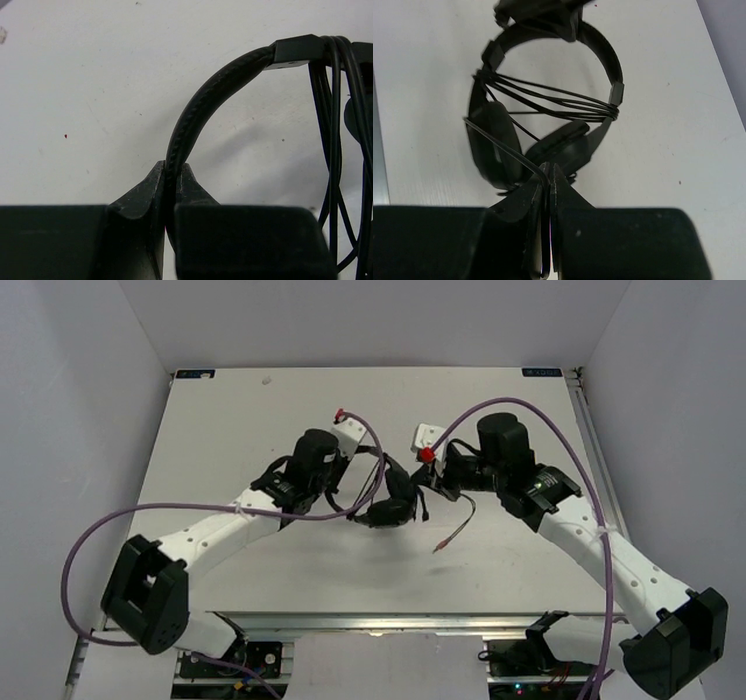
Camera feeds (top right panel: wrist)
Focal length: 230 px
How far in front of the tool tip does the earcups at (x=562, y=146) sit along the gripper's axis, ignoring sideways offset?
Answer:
Around 5.3 centimetres forward.
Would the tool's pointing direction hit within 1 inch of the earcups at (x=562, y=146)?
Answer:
no
